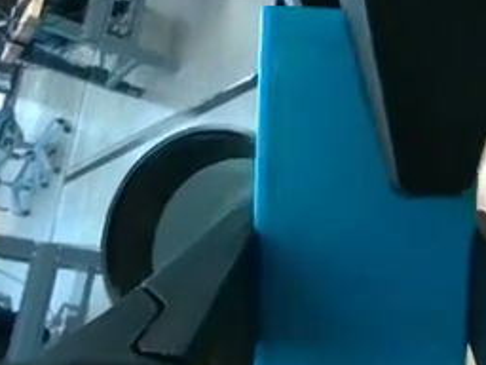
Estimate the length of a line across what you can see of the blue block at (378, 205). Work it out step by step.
True span ≈ 3.2 cm
Edge pixels: (254, 202), (473, 209)
Span in pixels = √((473 - 254)² + (209 - 202)²) = 219 px
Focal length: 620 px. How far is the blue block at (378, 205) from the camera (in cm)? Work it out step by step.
Distance from the camera = focal length × true span / span in pixels = 620 × 3.2 / 219 = 9.1 cm
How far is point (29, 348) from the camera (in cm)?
252.5
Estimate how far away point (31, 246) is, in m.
2.63
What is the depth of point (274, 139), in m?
0.09
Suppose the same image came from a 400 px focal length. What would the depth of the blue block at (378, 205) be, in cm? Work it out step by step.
Distance from the camera = focal length × true span / span in pixels = 400 × 3.2 / 219 = 5.8 cm
